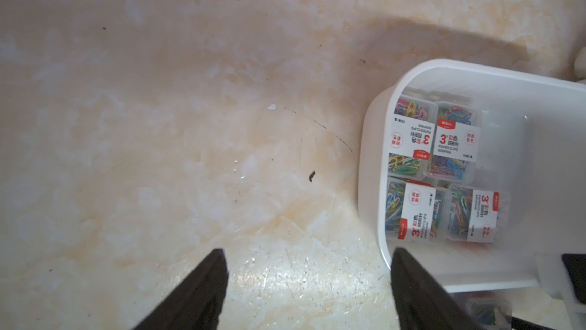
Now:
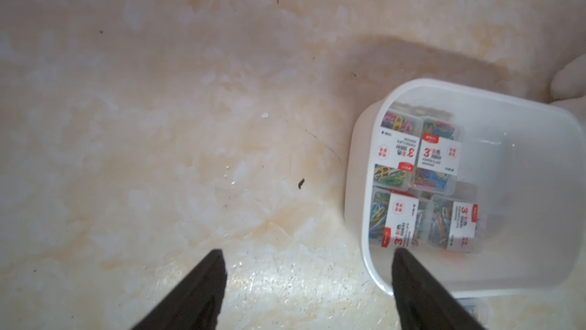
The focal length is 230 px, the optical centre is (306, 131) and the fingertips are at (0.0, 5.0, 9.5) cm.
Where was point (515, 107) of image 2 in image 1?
[538, 86]
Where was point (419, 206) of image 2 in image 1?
[437, 196]
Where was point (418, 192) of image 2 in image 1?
[435, 181]
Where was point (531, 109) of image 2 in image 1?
[556, 87]
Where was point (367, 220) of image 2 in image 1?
[383, 212]
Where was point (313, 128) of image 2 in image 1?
[322, 118]
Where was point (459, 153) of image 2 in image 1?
[478, 138]
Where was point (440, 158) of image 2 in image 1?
[458, 144]
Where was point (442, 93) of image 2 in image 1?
[458, 74]
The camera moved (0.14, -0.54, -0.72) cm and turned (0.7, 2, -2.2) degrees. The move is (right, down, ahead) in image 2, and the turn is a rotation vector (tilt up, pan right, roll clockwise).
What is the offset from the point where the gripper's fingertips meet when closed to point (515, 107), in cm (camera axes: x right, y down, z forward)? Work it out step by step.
In image 1: (538, 86)
Lens distortion: small
Corrected for the turn = (538, 86) rotated by (-0.7, -2, 2.2) degrees = (523, 99)
Disparity in x = 523 − 515 = 8 px, too small to triangulate
Estimated depth ≈ 21.4 cm
Right of the camera = (x − centre x) × depth / focal length = (515 − 306) × 21.4 / 230 = 19.4 cm
Down from the camera = (y − centre y) × depth / focal length = (107 − 131) × 21.4 / 230 = -2.2 cm
From the fingertips = (right, down, depth) − fingertips = (19.4, -2.2, 21.4) − (0.0, 5.0, 9.5) = (19.4, -7.2, 11.9) cm
Between the fingers? no
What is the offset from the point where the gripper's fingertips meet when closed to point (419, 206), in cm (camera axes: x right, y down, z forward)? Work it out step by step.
In image 1: (437, 196)
Lens distortion: small
Corrected for the turn = (437, 196) rotated by (-0.7, -2, 2.2) degrees = (424, 203)
Disparity in x = 424 − 419 = 5 px, too small to triangulate
Estimated depth ≈ 23.2 cm
Right of the camera ≈ 11.4 cm
Down from the camera ≈ 7.1 cm
From the fingertips = (right, down, depth) − fingertips = (11.4, 7.1, 23.2) − (0.0, 5.0, 9.5) = (11.4, 2.1, 13.7) cm
Between the fingers? no
